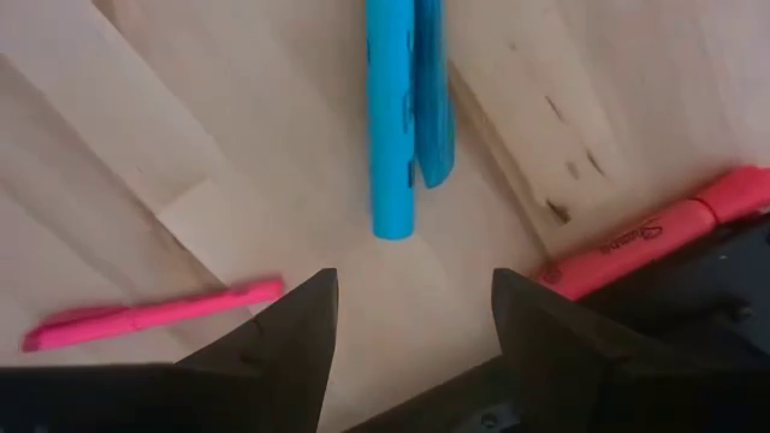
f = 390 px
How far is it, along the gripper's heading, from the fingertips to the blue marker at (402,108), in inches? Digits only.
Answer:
2.0
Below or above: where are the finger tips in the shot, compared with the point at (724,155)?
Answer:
below
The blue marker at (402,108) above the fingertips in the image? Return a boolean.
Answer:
true
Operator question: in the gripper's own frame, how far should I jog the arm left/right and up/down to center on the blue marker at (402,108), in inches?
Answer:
left by 0.1, up by 1.7
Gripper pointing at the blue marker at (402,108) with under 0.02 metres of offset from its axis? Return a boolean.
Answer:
false
